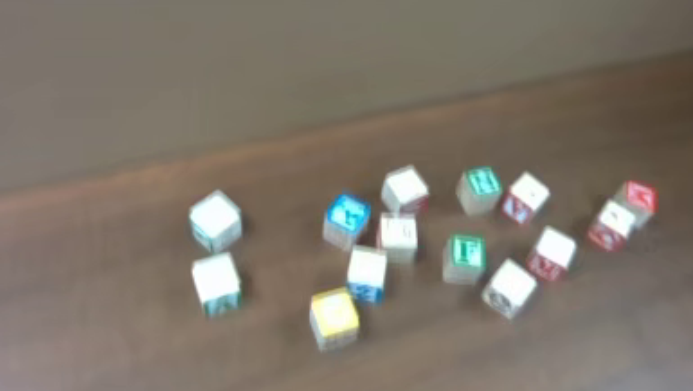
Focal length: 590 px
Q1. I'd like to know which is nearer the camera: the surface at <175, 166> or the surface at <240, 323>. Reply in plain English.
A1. the surface at <240, 323>

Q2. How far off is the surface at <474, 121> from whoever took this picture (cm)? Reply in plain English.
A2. 61.9 centimetres.

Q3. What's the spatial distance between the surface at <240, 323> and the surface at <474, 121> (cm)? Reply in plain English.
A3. My estimate is 32.2 centimetres.

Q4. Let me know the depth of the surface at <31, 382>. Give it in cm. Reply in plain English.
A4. Estimated at 42.9 centimetres.

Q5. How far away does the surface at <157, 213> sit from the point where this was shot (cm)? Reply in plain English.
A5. Somewhere near 52.3 centimetres.

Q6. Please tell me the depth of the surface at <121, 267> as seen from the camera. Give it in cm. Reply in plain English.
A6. About 48.9 centimetres.

